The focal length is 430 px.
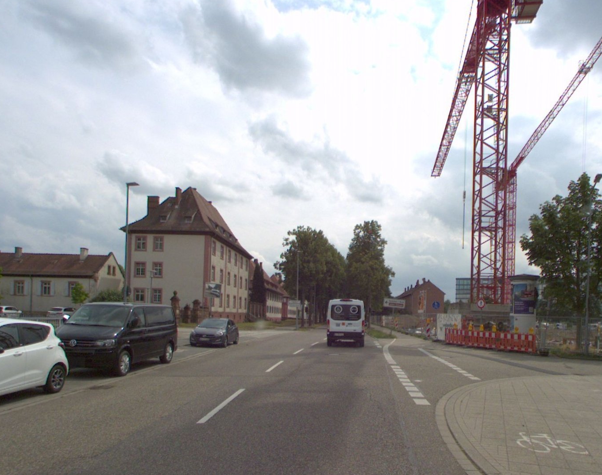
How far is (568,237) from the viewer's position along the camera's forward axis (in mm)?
22954

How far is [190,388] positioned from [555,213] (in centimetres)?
2042

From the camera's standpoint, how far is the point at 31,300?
5708 centimetres

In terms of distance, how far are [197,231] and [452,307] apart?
34.3 meters

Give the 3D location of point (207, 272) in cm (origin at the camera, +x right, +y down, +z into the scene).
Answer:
(-1166, 459, 5512)

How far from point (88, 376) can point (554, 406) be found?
10764 millimetres

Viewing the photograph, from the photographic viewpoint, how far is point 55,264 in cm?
5923

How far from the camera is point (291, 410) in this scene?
263 inches

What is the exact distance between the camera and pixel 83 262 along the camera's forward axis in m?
59.4

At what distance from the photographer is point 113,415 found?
6562mm

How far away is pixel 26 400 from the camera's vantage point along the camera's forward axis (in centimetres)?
785

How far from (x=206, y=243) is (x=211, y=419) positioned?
50828 mm

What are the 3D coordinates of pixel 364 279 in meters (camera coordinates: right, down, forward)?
(9.07, 5.93, 59.64)

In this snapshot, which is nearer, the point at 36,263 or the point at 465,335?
the point at 465,335

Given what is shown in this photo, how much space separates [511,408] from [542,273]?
58.6 ft

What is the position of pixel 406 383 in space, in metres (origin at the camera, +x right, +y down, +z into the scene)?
(2.42, 3.27, 9.30)

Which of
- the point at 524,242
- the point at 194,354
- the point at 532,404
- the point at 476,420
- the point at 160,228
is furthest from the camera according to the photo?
the point at 160,228

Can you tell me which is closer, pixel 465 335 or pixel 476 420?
pixel 476 420

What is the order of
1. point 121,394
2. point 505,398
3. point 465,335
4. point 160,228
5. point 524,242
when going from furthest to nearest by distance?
point 160,228, point 465,335, point 524,242, point 121,394, point 505,398

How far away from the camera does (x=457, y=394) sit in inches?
318

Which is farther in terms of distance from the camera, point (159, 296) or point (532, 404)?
point (159, 296)

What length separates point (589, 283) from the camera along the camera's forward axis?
20.5 metres

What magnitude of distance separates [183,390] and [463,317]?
26287mm
